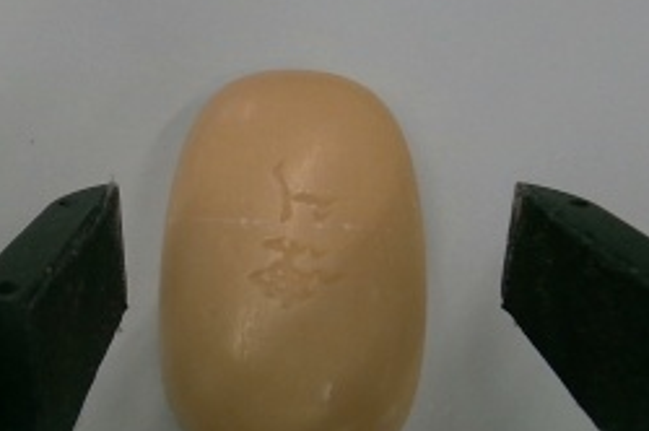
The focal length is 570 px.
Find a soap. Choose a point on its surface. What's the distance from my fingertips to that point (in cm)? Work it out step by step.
Where the fingertips would meet: at (302, 224), depth ≈ 11.4 cm
Soap: at (292, 271), depth ≈ 11.2 cm
Ahead = object depth − fingertip depth = 11.2 − 11.4 = -0.2 cm
Right of the fingertips ≈ -0.2 cm
Down from the fingertips ≈ 0.9 cm
Straight-line distance = √(ahead² + right² + down²) = √((-0.2)² + (-0.2)² + 0.9²) = 0.9 cm
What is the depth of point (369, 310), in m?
0.111
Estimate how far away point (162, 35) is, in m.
0.165
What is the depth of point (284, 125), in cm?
12.4
